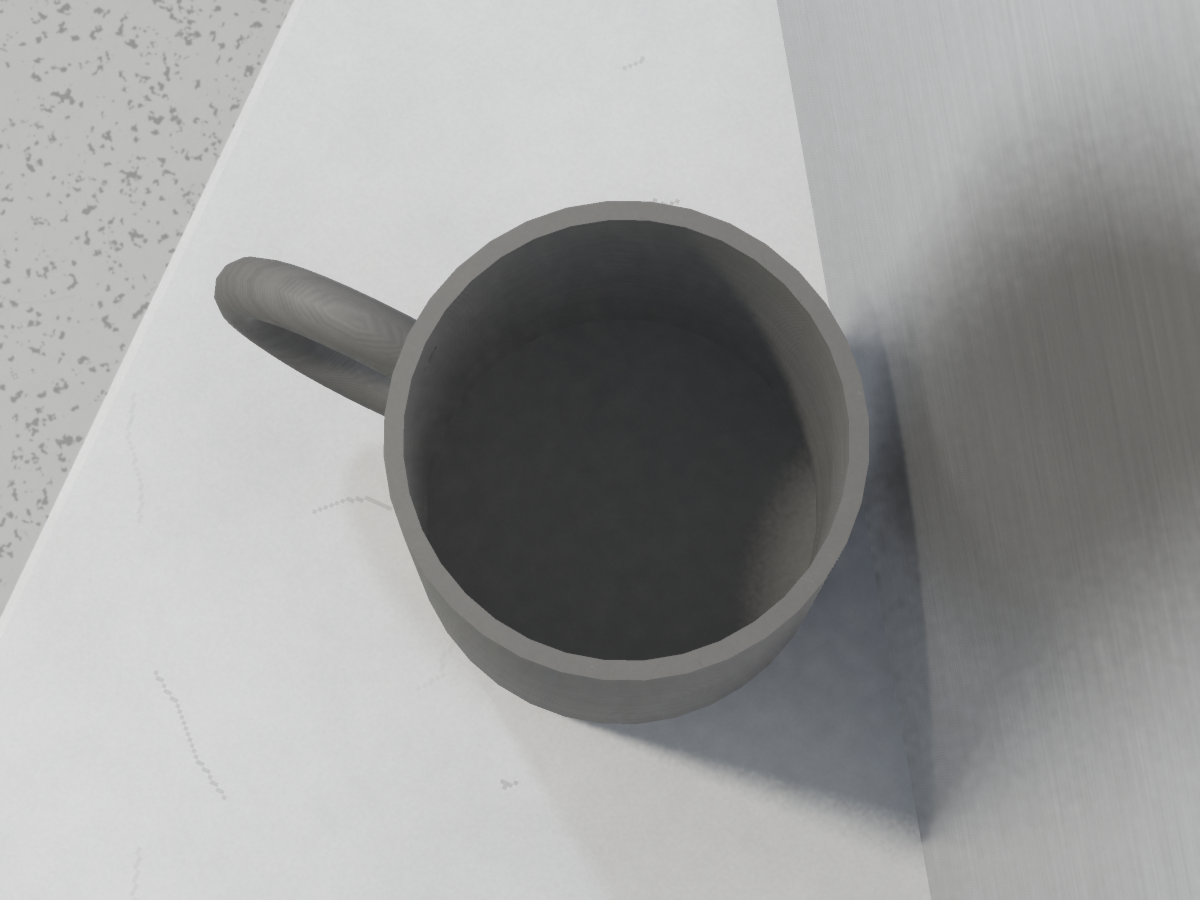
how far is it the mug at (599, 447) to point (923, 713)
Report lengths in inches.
I get 3.2 in.
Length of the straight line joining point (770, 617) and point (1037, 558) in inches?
Roughly 4.5 in in a straight line.
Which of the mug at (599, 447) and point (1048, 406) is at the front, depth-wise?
It looks like point (1048, 406) is nearer.
